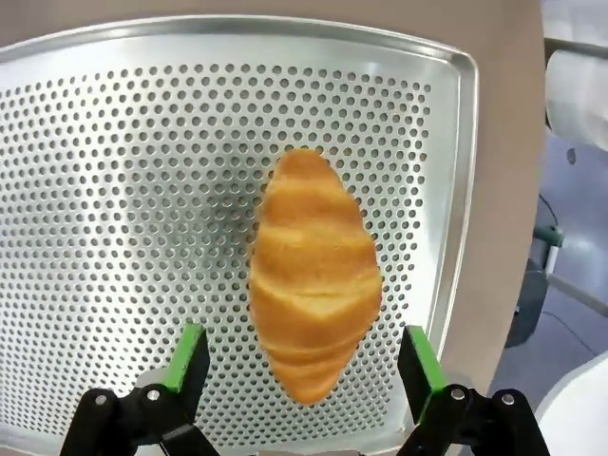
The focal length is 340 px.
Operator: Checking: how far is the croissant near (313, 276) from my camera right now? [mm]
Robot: 150
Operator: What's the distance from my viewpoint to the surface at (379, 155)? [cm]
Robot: 18.8
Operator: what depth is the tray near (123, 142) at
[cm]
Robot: 15.9
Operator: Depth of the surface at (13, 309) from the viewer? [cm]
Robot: 16.5
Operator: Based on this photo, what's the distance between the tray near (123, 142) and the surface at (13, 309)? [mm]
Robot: 139
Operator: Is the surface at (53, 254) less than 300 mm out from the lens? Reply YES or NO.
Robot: YES
